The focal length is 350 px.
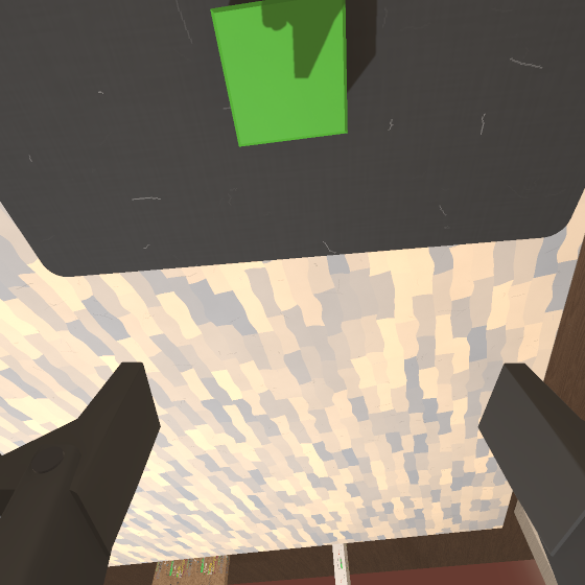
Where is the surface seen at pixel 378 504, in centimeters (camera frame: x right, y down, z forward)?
(14.3, 35.0, 58.2)

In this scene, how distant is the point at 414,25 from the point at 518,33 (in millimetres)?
54

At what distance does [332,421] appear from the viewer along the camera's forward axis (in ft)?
1.366

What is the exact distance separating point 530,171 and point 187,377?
0.335m

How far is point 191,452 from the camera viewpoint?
463 millimetres

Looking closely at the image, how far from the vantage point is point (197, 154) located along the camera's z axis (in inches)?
8.49

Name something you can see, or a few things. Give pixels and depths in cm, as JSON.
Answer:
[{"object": "cube", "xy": [284, 68], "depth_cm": 14.4}]

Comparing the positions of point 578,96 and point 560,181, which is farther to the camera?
point 560,181

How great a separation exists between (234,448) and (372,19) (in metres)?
0.455

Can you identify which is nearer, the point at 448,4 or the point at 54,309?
the point at 448,4

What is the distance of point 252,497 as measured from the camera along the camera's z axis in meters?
0.561

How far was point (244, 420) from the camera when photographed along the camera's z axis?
1.356 ft

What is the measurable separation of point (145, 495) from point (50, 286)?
42.2 cm

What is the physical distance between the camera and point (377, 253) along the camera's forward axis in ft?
0.868

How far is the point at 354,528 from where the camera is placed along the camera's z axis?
657 mm

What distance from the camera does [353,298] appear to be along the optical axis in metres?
0.293

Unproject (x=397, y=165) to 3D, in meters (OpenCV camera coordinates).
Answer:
(0.066, -0.080, 0.221)

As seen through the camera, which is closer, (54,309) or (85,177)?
(85,177)
